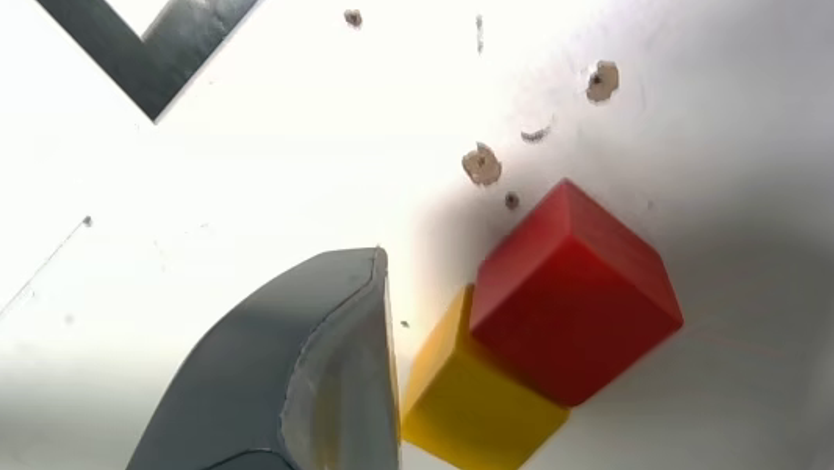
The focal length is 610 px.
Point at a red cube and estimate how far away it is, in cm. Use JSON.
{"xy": [575, 301], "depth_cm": 15.7}
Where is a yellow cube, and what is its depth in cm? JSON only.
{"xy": [470, 415], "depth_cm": 18.5}
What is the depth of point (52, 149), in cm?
21.4
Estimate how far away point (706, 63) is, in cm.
15.7
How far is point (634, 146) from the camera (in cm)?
17.2
